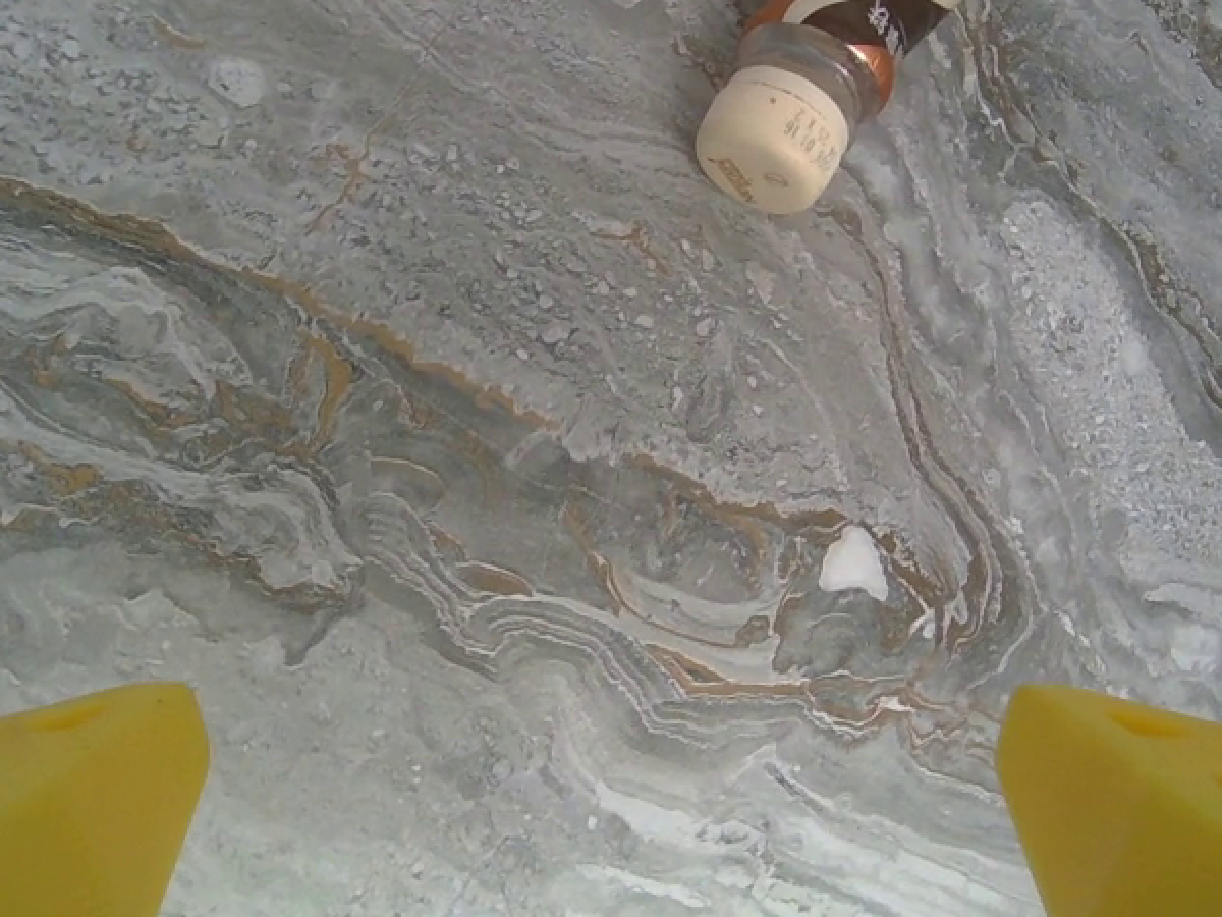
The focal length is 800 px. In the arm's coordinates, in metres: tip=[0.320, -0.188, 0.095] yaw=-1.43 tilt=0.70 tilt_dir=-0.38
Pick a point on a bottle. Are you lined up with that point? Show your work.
Bottle: at (819, 51)
Spot straight below the gripper: (452, 650)
Gap right in the picture ≈ 0.069 m
Gap up in the picture ≈ 0.128 m
Picture right, in the arm's axes = (cos(yaw), sin(yaw)) = (cos(-1.43), sin(-1.43)) = (0.140, -0.990)
Picture up, in the arm's axes = (-sin(yaw), cos(yaw)) = (0.990, 0.140)
Move = gap right × picture right + gap up × picture up = 0.069 × (0.140, -0.990) + 0.128 × (0.990, 0.140) = (0.136, -0.050) m
New position = tip + move = (0.320, -0.188) + (0.136, -0.050) = (0.456, -0.238) m
Distance to move = √(0.136² + (-0.050)²) = 0.145 m
Lined up (within 0.02 m)? 0.145 ≥ 0.02, so no
